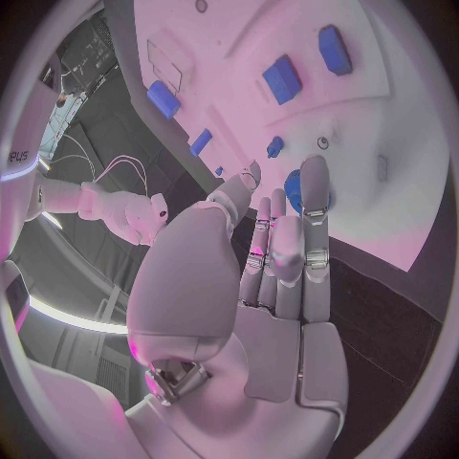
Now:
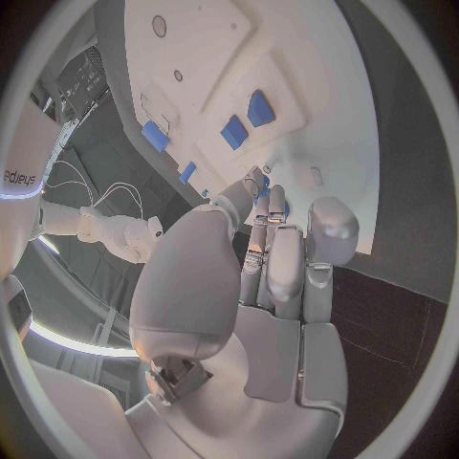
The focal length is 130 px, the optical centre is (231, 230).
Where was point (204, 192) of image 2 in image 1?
[218, 170]
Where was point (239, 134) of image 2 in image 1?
[291, 83]
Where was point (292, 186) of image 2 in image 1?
[345, 175]
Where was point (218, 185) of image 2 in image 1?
[238, 160]
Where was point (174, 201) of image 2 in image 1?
[182, 180]
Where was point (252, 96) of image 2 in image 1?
[322, 31]
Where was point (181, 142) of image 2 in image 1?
[194, 105]
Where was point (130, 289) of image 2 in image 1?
[133, 267]
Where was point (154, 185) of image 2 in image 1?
[162, 162]
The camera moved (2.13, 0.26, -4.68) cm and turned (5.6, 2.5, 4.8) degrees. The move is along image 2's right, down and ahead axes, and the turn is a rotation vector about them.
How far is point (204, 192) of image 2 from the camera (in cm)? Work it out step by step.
Match in image 1: (218, 170)
Lens distortion: too large to triangulate
Estimated depth ≈ 30.9 cm
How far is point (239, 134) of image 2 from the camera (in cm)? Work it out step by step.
Match in image 1: (291, 83)
Lens distortion: too large to triangulate
Estimated depth ≈ 11.3 cm
